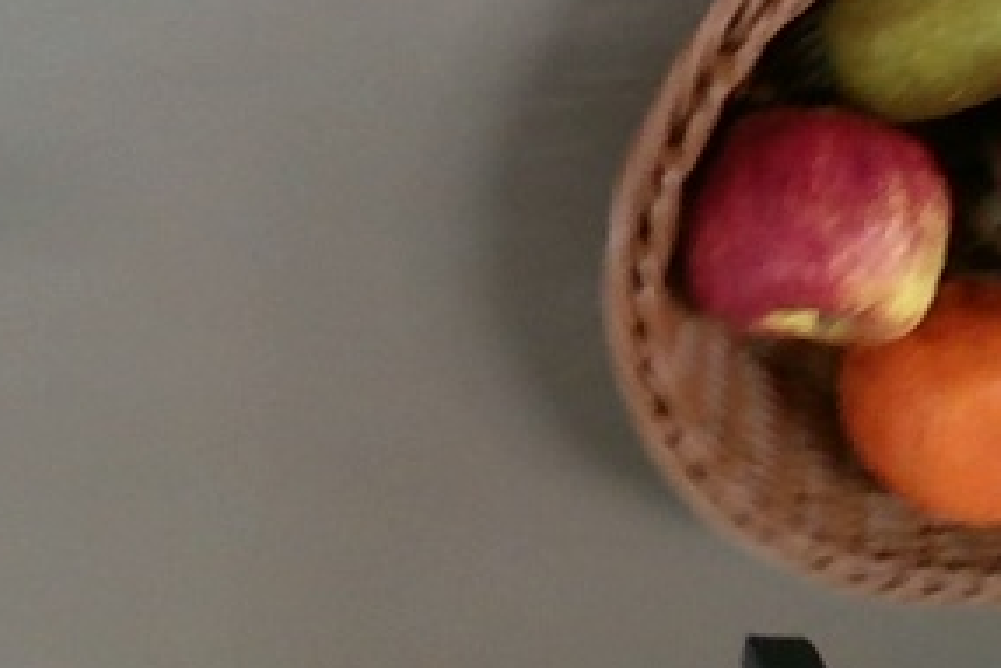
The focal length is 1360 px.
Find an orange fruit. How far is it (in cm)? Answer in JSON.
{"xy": [971, 414], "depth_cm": 38.7}
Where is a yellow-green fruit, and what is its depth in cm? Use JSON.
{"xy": [957, 19], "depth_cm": 35.2}
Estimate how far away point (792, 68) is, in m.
0.395
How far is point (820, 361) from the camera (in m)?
0.445
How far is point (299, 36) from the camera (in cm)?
41.4
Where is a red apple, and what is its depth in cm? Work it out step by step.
Pixel: (817, 222)
Opposite edges: (686, 210), (947, 237)
Apparent span = √((947 - 686)² + (237 - 210)²) = 262 px
Physical span ≈ 7.0 cm
Depth = focal length · physical span / apparent span = 1360 · 7.0 / 262 = 36.3 cm
